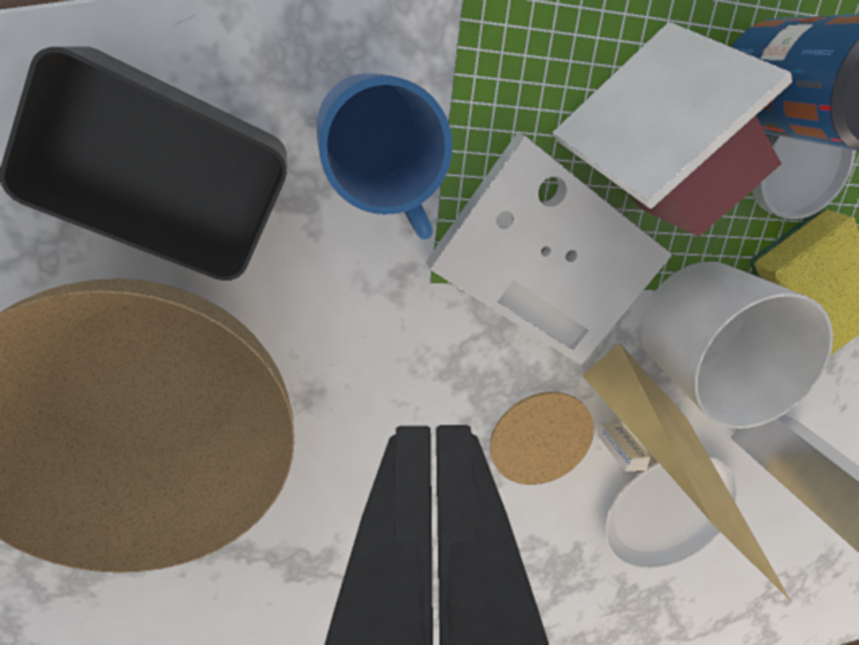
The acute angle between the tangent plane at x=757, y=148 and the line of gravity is 90 deg.
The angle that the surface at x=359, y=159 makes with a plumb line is 90 deg.
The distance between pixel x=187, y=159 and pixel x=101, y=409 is 19 cm.
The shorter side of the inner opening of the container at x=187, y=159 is 8 cm.
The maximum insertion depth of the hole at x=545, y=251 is 1 cm.
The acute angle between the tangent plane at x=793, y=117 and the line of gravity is 0 deg.
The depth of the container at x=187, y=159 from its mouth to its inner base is 5 cm.
